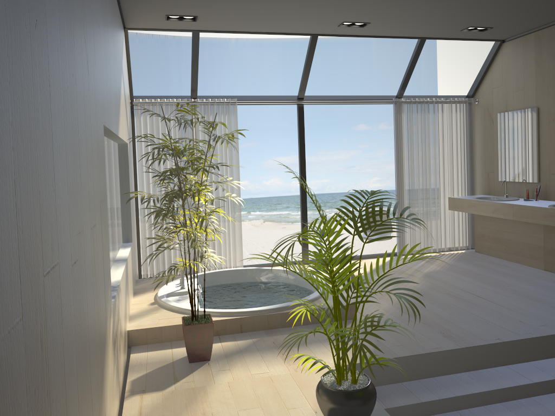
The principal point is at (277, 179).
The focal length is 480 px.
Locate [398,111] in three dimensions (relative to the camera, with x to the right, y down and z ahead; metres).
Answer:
(1.58, -0.88, 6.28)

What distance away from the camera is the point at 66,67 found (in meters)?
1.52

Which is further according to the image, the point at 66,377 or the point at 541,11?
the point at 541,11

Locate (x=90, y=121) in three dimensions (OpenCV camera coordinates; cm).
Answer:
(-79, -25, 203)

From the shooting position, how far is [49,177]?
3.94ft

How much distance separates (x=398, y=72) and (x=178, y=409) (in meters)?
15.4

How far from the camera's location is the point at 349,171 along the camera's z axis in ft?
54.6

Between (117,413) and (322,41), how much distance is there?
1530cm

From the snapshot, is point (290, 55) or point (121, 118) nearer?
point (121, 118)

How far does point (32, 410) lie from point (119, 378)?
1.99m

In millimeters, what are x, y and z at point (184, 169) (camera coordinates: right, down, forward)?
(-587, -63, 3013)

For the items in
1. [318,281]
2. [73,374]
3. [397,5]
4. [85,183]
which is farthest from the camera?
[397,5]

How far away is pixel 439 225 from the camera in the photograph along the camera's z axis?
6.49m

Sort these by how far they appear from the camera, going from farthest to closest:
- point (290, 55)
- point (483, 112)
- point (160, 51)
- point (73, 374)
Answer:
point (290, 55) > point (160, 51) > point (483, 112) > point (73, 374)

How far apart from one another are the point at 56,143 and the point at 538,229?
5.50 m

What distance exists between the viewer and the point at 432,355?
3249 mm

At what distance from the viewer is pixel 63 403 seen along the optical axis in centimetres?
125

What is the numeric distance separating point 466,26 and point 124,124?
382 cm

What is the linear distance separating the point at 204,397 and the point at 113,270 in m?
1.02

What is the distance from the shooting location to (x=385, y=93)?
1648 centimetres

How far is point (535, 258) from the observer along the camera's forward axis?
5498 millimetres

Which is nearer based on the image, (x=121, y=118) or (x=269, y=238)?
(x=121, y=118)

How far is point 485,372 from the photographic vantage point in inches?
130
